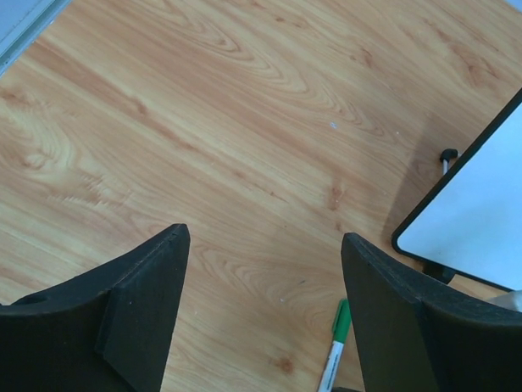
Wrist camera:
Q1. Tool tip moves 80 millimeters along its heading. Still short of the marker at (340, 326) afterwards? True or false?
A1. false

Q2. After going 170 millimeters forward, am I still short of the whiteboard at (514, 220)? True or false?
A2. false

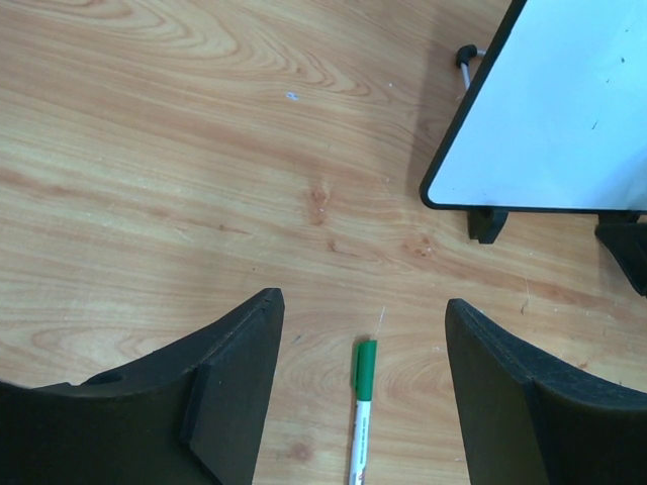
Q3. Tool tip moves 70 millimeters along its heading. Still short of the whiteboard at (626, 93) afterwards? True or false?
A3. true

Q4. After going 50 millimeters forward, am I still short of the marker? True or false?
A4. true

